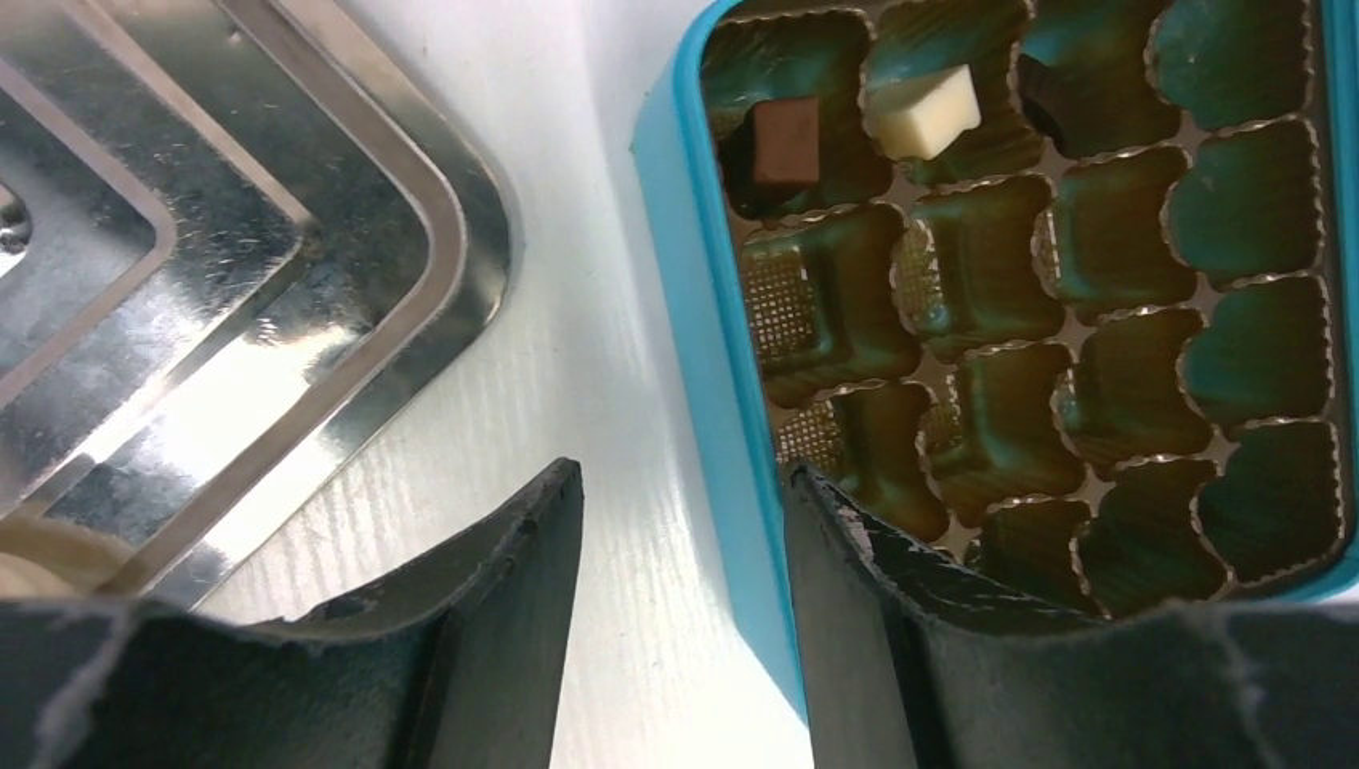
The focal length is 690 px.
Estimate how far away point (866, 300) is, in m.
0.173
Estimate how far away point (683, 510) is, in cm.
20.7
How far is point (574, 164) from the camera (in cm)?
18.9
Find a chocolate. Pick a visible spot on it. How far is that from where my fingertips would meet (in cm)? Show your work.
Where the fingertips would meet: pixel (681, 473), depth ≈ 14.9 cm
Chocolate: pixel (771, 148), depth ≈ 16.1 cm
Forward = object depth − fingertip depth = 16.1 − 14.9 = 1.2 cm
Right of the fingertips ≈ 2.1 cm
Down from the fingertips ≈ -7.4 cm
Total distance = √(forward² + right² + down²) = √(1.2² + 2.1² + (-7.4)²) = 7.8 cm
